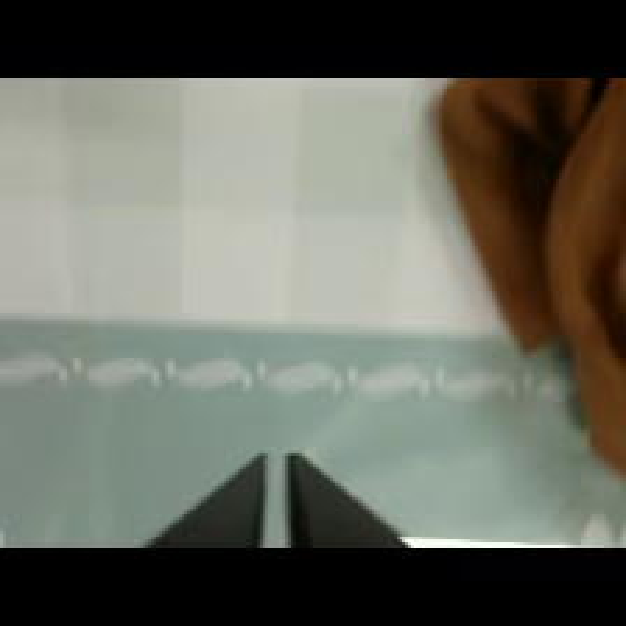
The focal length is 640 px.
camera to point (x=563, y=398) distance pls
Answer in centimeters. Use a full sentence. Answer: The z-distance from the camera to point (x=563, y=398) is 27.8 centimeters.
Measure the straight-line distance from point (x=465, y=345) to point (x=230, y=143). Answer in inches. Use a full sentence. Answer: The segment joining point (x=465, y=345) and point (x=230, y=143) has a length of 4.9 inches.
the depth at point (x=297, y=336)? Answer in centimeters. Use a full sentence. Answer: In camera coordinates, point (x=297, y=336) has a depth of 26.0 centimeters.
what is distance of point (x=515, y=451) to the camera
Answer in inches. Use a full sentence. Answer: Along the camera's viewing axis, point (x=515, y=451) is 11.2 inches out.
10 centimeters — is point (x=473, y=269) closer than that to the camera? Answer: no
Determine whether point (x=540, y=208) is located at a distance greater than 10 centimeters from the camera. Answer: yes
